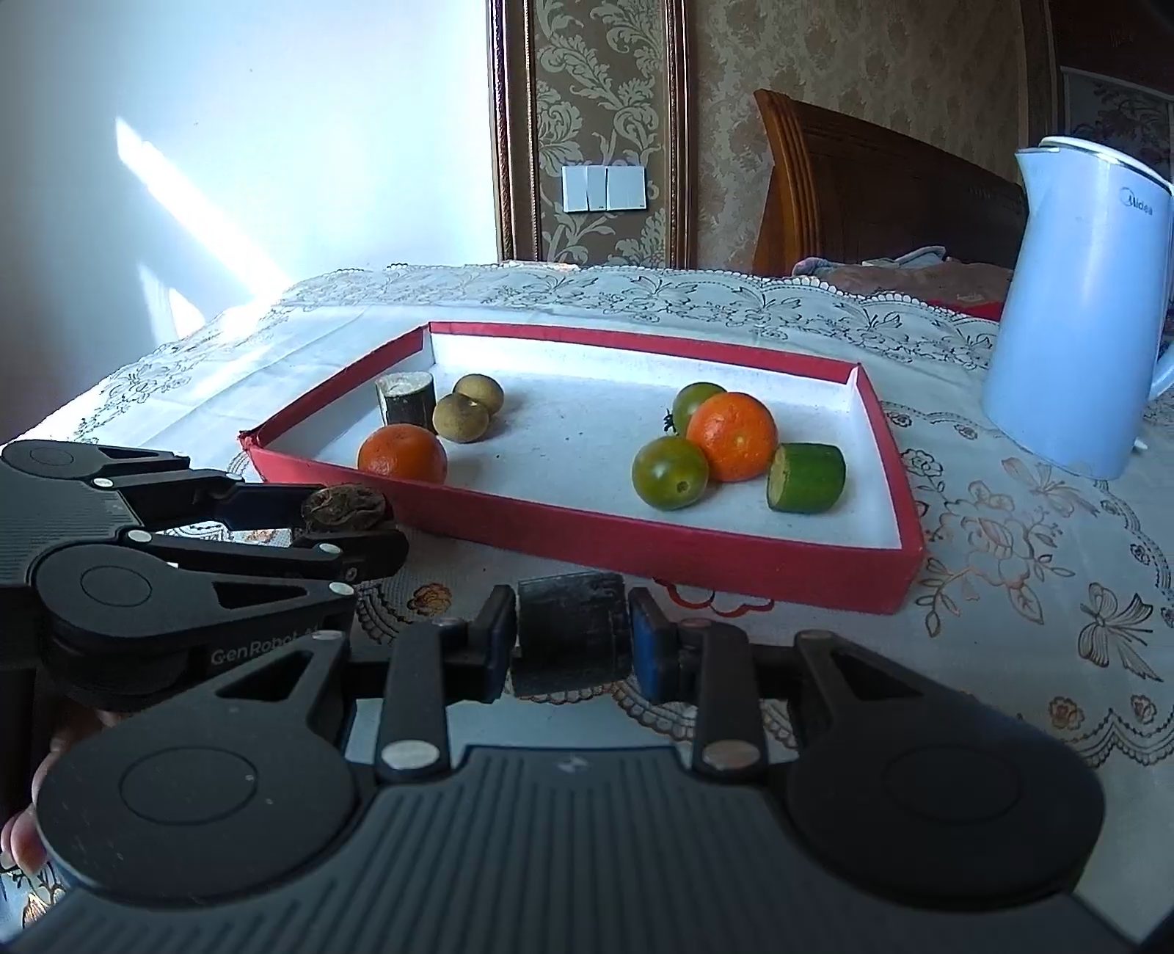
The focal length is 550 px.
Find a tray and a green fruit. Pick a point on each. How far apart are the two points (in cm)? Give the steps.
Tray: pixel (544, 485), depth ≈ 26.8 cm
Green fruit: pixel (670, 468), depth ≈ 23.1 cm
Offset across the image ≈ 5.6 cm
Depth offset = 26.8 − 23.1 = 3.7 cm
Total distance = √(offset across the image² + depth offset²) = √(5.6² + 3.7²) = 6.7 cm
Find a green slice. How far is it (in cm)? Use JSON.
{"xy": [805, 481], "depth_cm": 22.4}
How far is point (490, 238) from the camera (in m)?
0.913
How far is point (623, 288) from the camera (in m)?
0.588
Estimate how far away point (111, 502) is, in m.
0.120
